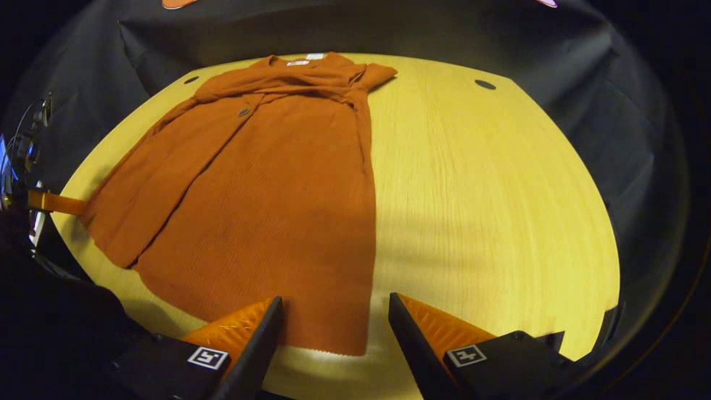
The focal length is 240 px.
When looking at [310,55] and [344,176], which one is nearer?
[344,176]

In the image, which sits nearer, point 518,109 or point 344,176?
point 344,176

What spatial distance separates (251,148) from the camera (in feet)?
0.797

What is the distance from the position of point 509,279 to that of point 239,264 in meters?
0.226

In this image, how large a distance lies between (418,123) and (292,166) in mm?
182

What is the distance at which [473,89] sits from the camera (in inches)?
15.97

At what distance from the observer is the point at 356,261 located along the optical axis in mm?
170

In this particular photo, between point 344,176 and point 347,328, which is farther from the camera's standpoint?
point 344,176

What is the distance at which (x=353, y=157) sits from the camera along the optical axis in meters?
0.242

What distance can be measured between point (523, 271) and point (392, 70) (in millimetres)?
424

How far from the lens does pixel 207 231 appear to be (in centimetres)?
17.4

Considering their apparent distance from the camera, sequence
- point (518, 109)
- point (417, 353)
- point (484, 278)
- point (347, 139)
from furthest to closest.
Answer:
point (518, 109)
point (347, 139)
point (484, 278)
point (417, 353)

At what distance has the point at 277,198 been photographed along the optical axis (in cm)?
20.2

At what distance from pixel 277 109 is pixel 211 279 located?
0.881 feet

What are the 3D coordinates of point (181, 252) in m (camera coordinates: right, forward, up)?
(-0.153, 0.159, -0.055)

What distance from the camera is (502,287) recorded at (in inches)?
6.04

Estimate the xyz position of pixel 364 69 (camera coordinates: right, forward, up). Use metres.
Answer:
(0.022, 0.372, 0.276)

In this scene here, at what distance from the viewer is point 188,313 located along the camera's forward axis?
5.07 inches

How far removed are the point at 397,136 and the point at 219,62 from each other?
0.735m

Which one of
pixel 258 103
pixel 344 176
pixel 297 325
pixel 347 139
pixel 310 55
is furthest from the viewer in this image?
pixel 310 55

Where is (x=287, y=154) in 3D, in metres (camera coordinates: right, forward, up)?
(-0.073, 0.239, 0.055)

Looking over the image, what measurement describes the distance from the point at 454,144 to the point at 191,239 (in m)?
0.313

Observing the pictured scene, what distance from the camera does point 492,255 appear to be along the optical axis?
0.173 meters
